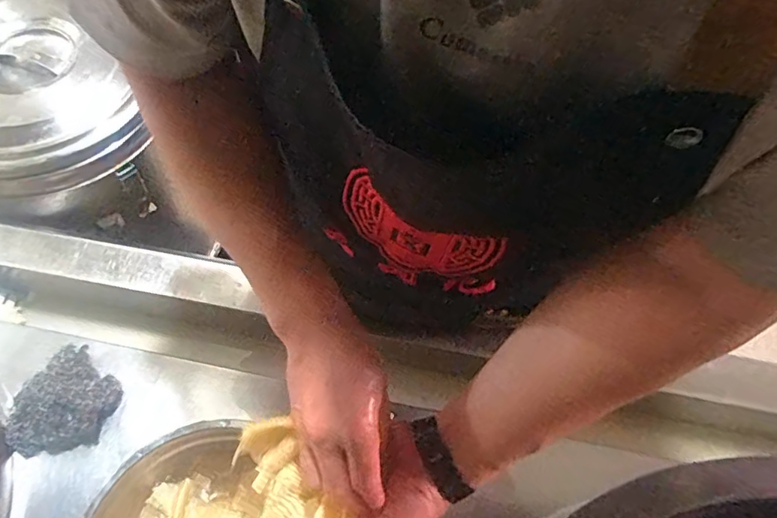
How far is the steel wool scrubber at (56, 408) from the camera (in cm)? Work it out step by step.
Endpoints: (25, 458), (111, 374)
True span ≈ 14.2 cm
Span in pixels = sqrt((111 - 25)^2 + (458 - 374)^2) = 120 px
Focal length ≈ 540 px
Depth = focal length * true span / span in pixels = 540 * 14.2 / 120 = 63.9 cm
